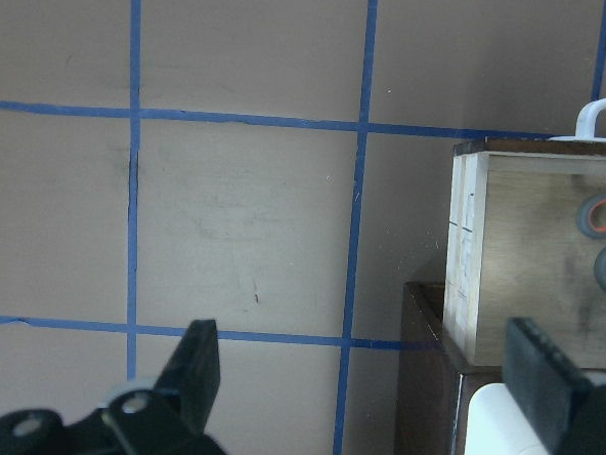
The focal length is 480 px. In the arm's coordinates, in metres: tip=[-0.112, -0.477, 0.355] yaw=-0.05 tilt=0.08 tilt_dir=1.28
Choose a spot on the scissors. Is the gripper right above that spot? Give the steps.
Scissors: pixel (595, 224)
Spot straight below the gripper: (338, 202)
Gap right in the image ~ 0.209 m
Gap up in the image ~ -0.008 m
Image right, in the arm's axes = (cos(yaw), sin(yaw)) = (cos(-0.05), sin(-0.05)) = (0.999, -0.050)
Image up, in the arm's axes = (-sin(yaw), cos(yaw)) = (0.050, 0.999)
Move = gap right * image right + gap up * image up = 0.209 * (0.999, -0.050) + (-0.008) * (0.050, 0.999) = (0.208, -0.018) m
New position = tip + move = (-0.112, -0.477) + (0.208, -0.018) = (0.096, -0.495) m
Distance to move = sqrt(0.208**2 + (-0.018)**2) = 0.209 m
Lined up (within 0.02 m)? 0.209 >= 0.02, so no
